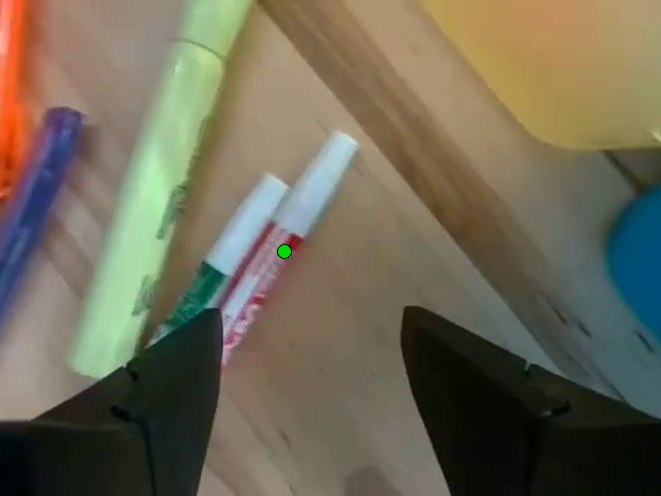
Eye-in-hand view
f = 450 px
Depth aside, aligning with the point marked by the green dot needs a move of 6 millimetres left and 11 millimetres up.
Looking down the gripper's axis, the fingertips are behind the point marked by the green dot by 22 millimetres.
